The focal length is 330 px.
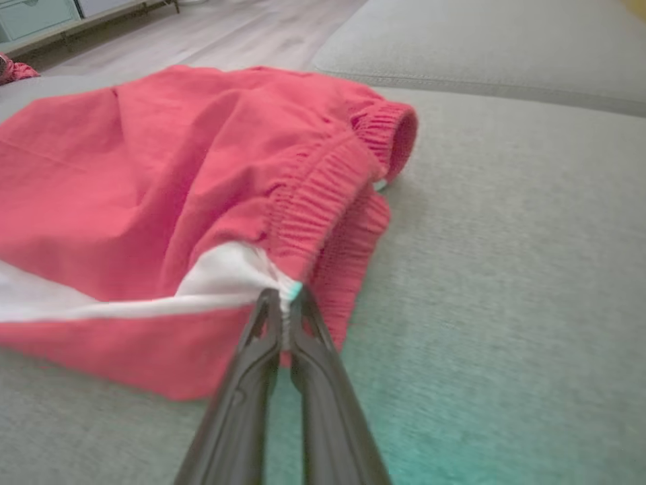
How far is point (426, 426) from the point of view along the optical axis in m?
0.107

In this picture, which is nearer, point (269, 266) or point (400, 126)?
point (269, 266)

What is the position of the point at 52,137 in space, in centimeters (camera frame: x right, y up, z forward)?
(-15.6, 6.2, 17.6)

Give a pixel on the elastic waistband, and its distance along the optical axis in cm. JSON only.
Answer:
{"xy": [315, 203], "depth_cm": 10.5}

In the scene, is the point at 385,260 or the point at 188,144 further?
the point at 385,260

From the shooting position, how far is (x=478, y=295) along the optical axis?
0.466 feet

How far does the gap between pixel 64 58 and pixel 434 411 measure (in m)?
2.563

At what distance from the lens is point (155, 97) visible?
0.176m

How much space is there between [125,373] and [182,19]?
2966 mm

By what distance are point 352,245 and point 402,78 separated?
418mm

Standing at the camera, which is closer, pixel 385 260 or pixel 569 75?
pixel 385 260

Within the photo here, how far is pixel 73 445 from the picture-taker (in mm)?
100

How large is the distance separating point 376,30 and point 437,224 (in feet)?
1.606

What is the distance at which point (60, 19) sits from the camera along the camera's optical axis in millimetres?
1694

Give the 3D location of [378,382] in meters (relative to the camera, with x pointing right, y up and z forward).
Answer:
(0.020, -0.049, 0.116)

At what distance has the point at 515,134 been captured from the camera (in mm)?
243

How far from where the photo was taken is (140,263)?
0.421 ft

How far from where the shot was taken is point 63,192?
0.161m
